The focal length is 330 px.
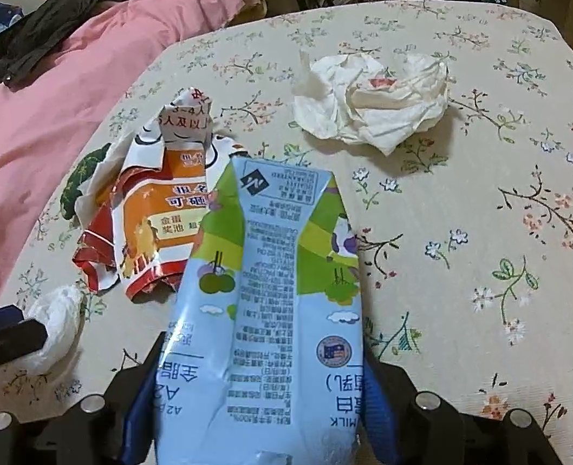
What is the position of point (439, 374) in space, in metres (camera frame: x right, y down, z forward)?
(0.059, 0.052, 0.109)

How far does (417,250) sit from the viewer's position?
14.3 centimetres

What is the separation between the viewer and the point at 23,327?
0.126 metres

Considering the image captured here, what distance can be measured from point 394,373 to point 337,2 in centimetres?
146.3

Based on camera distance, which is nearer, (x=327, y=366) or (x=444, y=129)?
(x=327, y=366)

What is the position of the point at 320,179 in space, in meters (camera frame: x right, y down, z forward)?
(0.014, -0.022, 0.136)

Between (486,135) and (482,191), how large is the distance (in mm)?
47

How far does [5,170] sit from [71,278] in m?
0.204

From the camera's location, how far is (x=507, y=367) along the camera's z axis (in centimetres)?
10.0

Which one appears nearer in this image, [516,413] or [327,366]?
[516,413]

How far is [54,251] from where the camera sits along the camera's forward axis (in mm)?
219

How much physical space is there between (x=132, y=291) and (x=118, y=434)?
114mm

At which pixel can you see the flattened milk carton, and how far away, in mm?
(266, 326), 99 mm

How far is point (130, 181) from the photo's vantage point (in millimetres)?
191

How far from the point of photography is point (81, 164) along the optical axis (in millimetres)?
228

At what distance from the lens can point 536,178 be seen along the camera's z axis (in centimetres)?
14.3

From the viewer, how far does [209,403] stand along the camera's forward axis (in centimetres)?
7.9

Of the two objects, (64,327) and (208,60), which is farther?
(208,60)
